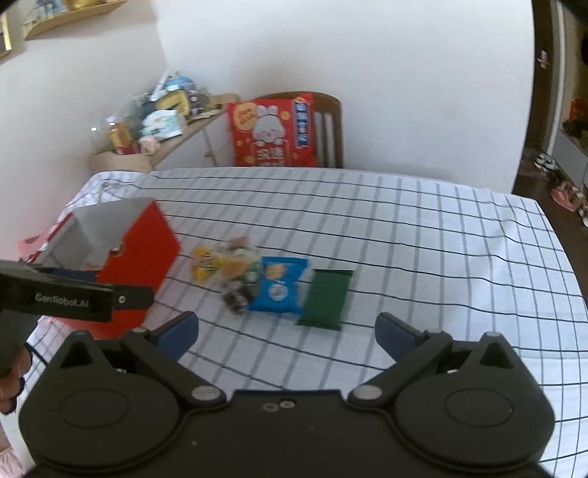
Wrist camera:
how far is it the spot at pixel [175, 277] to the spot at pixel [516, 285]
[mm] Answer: 502 millimeters
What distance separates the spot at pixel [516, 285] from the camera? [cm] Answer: 27 centimeters
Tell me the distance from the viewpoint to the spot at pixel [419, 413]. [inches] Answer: 2 inches
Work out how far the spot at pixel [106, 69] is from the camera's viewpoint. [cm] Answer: 71 centimeters
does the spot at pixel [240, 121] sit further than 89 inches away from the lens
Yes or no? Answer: no
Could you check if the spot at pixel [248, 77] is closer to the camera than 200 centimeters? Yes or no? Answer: yes
